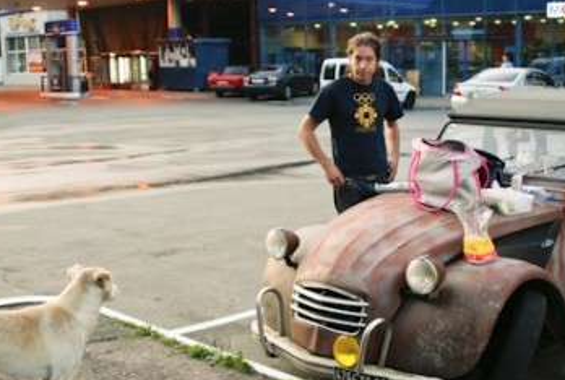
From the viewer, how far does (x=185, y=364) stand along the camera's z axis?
5.40 meters

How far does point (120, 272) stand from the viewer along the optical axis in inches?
310

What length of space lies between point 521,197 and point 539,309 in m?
0.75

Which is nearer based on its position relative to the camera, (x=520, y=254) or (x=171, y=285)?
(x=520, y=254)

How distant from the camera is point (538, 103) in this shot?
19.2ft

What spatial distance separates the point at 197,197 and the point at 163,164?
388 cm

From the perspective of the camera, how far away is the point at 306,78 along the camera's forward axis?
36.6m

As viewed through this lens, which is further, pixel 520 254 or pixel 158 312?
pixel 158 312

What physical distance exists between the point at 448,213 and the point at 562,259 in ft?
2.56

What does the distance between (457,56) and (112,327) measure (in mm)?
33773

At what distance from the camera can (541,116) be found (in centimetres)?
569

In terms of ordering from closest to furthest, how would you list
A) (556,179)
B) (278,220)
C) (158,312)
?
(556,179) → (158,312) → (278,220)

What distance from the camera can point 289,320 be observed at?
5.01 m

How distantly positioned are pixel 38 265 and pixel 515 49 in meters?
30.9

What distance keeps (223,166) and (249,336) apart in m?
9.58

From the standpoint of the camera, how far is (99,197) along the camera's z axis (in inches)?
475

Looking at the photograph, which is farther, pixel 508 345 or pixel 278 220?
pixel 278 220

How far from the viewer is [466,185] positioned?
493cm

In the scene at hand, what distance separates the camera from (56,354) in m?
4.02

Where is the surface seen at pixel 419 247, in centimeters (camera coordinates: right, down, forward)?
(77, 33, 466)

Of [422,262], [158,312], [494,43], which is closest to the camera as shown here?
[422,262]

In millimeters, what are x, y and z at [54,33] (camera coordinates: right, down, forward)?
(-10663, -7314, 39134)

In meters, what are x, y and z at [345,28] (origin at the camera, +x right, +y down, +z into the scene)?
(3.09, -7.96, 41.12)
